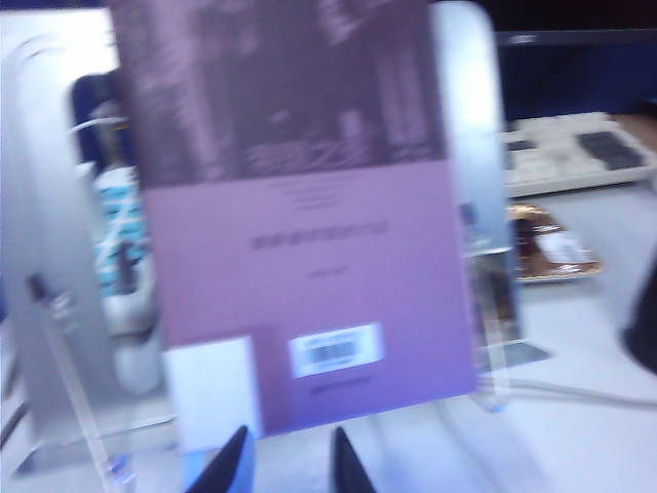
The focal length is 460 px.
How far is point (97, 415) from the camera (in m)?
0.23
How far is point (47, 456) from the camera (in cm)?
22.1
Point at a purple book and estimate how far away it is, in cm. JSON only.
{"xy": [308, 257], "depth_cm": 20.7}
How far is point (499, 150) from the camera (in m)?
0.28
